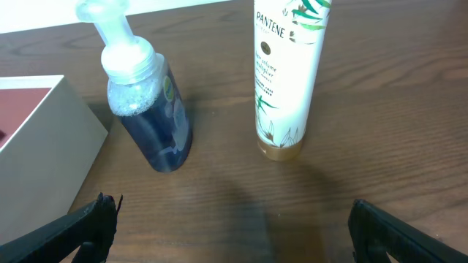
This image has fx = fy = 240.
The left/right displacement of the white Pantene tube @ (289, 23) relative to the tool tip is 3.4 centimetres right.
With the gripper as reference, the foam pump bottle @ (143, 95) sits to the left.
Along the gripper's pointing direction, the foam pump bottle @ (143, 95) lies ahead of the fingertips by 11.1 centimetres.
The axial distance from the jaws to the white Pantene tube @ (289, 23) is 8.1 centimetres.
